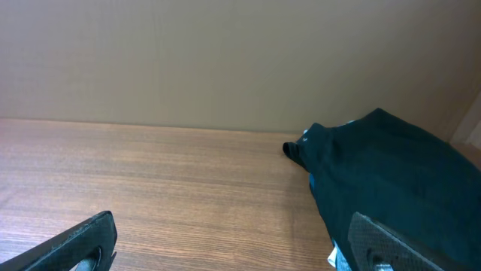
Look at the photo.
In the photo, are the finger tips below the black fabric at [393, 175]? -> Yes.
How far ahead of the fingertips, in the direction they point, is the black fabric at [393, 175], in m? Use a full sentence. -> Depth-wise, along the approach, the black fabric at [393, 175] lies in front of the fingers by 0.245 m.
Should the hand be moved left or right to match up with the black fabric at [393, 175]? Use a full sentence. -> To grasp the black fabric at [393, 175], the jaws have to slide right.
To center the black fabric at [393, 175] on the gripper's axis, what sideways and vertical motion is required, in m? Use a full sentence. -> The in-plane displacement from the gripper axis to the black fabric at [393, 175] amounts to 0.239 m right and 0.142 m down.
